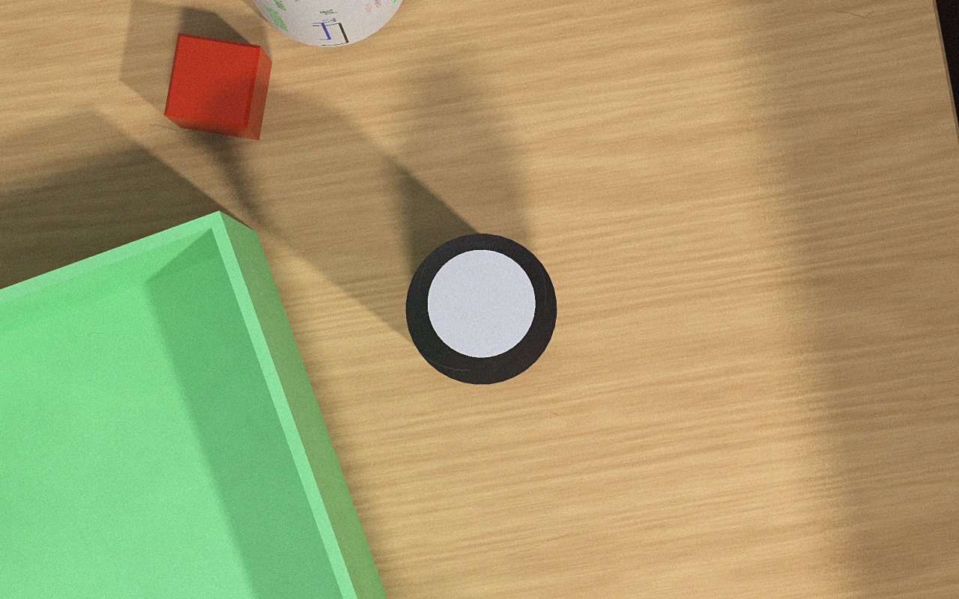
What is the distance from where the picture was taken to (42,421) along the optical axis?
1.704ft

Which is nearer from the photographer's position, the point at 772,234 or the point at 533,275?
the point at 533,275

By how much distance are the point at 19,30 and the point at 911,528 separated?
0.382 m

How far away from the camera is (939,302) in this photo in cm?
52.4

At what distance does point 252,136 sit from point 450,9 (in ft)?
0.291

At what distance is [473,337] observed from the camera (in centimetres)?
39.0

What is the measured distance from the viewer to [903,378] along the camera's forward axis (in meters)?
0.523

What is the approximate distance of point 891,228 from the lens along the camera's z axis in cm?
52.5

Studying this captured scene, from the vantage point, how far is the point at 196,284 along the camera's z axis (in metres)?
0.521

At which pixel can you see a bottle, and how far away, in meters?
[481, 308], 0.390 meters

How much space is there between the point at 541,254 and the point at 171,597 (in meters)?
0.186

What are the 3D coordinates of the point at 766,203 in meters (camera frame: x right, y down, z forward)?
(0.108, -0.036, 0.526)

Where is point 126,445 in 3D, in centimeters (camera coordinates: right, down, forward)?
(-13.1, 5.4, 51.9)

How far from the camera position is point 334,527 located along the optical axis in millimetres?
451

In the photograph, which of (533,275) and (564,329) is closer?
(533,275)

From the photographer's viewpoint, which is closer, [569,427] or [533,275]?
[533,275]

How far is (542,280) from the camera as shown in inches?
16.66

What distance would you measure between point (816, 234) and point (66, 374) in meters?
0.284
